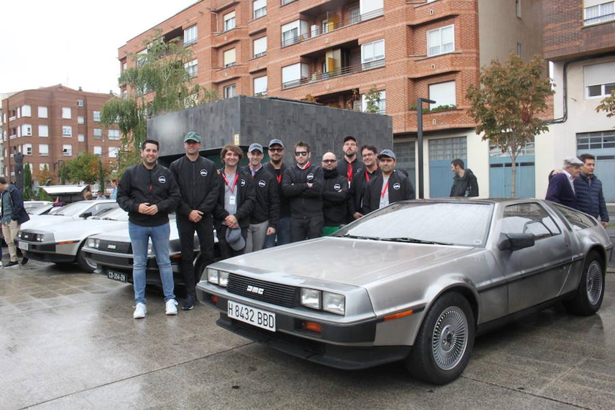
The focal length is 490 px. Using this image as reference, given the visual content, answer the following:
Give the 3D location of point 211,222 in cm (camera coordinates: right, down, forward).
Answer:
(-113, 21, 572)

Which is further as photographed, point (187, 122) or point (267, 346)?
point (187, 122)

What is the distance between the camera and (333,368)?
12.4 ft

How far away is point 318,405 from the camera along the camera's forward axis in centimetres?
310

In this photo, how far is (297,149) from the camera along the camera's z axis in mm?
6238

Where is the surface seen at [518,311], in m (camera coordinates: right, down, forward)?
(1.76, 0.89, 4.07)

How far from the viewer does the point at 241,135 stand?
1027 centimetres

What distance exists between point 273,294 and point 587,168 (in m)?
5.79

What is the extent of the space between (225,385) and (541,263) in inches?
114

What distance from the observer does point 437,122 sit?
78.3ft

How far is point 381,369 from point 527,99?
48.5 ft

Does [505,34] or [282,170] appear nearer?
[282,170]

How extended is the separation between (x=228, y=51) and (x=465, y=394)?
34.9 m

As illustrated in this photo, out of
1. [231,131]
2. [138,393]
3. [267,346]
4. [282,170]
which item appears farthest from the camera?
[231,131]

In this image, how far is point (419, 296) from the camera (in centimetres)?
323

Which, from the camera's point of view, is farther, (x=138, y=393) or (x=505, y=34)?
(x=505, y=34)

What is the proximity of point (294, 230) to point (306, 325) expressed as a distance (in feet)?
10.0

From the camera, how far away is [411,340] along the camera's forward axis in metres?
3.18

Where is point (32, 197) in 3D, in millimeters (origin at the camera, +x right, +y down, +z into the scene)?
(-22099, -604, 39125)

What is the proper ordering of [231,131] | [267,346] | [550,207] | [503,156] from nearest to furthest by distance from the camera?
[267,346]
[550,207]
[231,131]
[503,156]

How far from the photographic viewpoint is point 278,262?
3.84 meters

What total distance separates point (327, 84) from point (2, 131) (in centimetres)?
6796

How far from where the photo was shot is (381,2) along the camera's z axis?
2575cm
